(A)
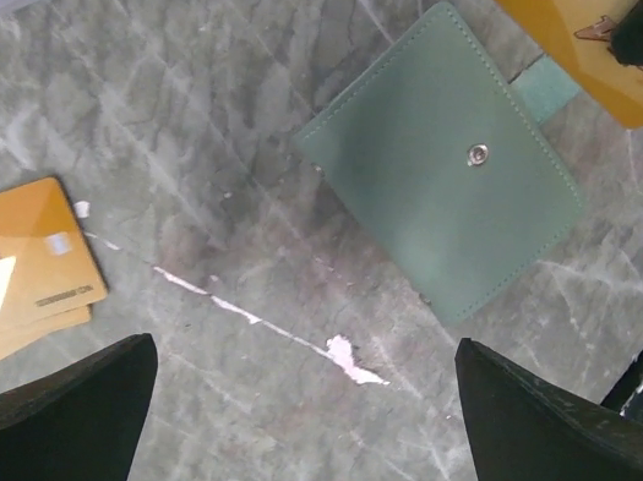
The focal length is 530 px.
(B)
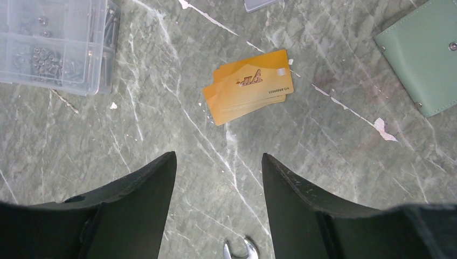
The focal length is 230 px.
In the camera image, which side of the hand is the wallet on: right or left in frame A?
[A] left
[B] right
[B] right
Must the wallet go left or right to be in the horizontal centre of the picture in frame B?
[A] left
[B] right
[A] left
